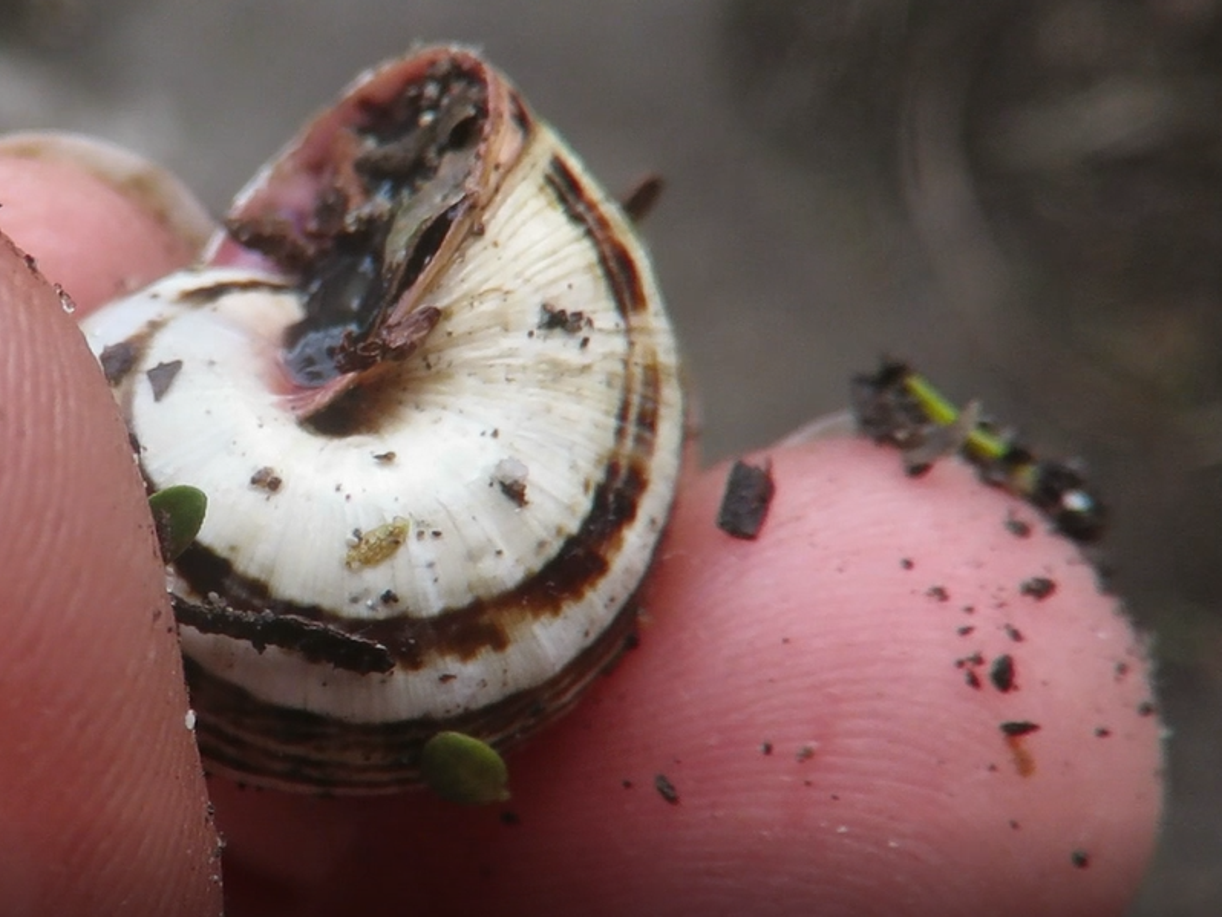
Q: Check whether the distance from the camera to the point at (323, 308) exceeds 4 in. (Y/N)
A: N.
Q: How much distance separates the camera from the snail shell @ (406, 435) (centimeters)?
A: Approx. 4.0 cm.
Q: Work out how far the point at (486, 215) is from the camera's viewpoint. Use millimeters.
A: Approx. 41 mm.
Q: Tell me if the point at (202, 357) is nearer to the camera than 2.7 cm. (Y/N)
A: N.
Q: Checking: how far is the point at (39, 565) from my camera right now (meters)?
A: Approx. 0.035 m.
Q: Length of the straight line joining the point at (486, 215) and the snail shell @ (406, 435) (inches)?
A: Approx. 0.2 in.
